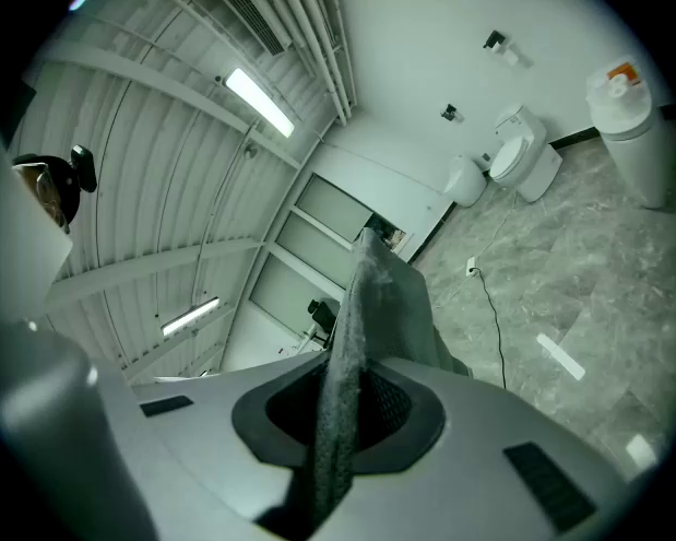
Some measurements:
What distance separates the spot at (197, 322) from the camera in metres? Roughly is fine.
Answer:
2.8
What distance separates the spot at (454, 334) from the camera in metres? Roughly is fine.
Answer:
1.1
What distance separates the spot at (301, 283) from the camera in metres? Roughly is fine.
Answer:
3.6
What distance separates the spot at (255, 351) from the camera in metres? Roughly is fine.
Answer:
4.3
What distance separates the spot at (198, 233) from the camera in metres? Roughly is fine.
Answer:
1.9
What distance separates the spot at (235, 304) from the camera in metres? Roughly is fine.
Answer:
3.8
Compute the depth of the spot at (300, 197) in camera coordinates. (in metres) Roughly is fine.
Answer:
3.2
